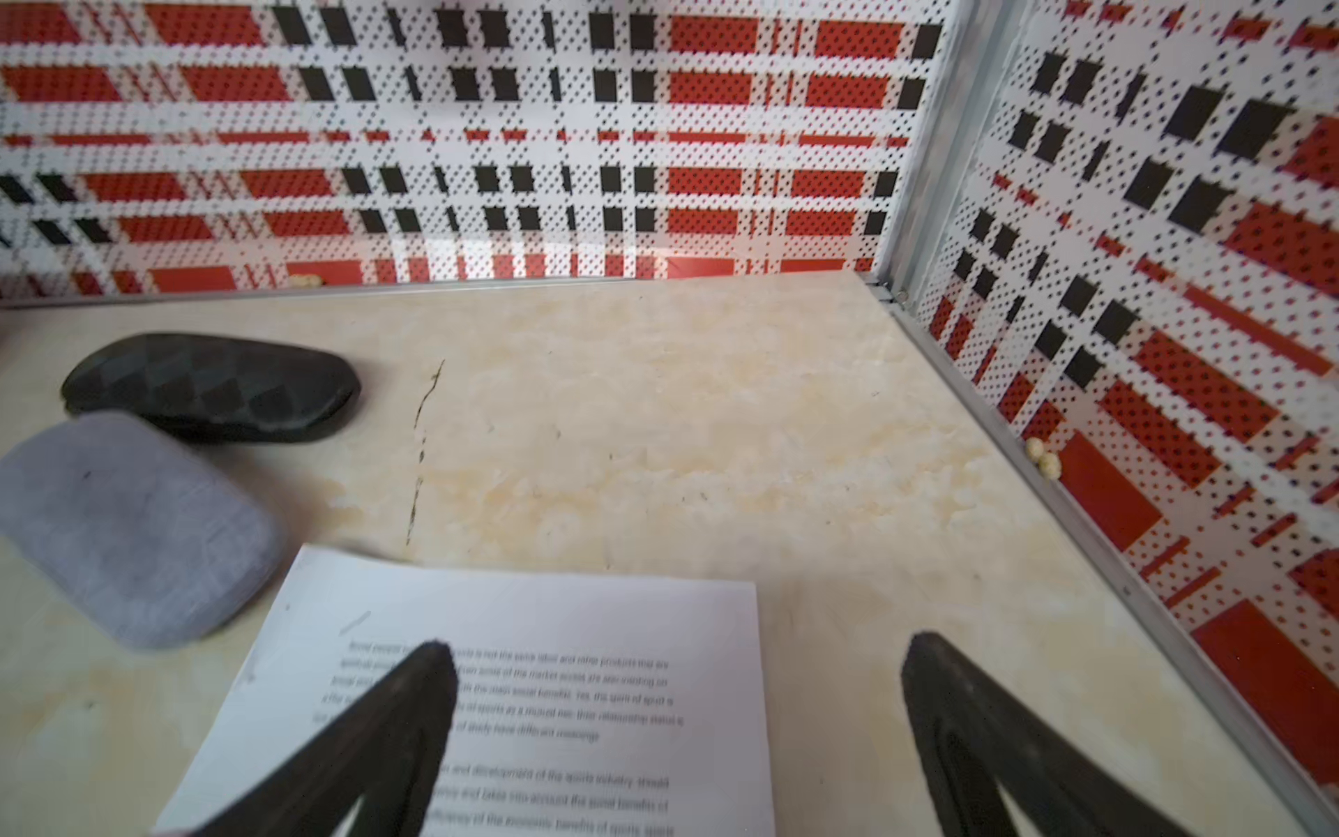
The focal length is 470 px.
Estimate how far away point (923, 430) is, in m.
0.316
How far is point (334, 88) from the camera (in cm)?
36.8
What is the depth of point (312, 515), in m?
0.248
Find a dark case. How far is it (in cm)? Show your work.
Location: (206, 388)
Edge pixels: (205, 442), (216, 336)
Span in the image = sqrt((216 - 205)^2 + (442 - 336)^2) = 107 px
Physical span: about 6.3 cm
Distance from the camera = focal length * physical span / span in the image = 470 * 6.3 / 107 = 27.7 cm
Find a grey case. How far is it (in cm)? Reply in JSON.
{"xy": [127, 518], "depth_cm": 20.6}
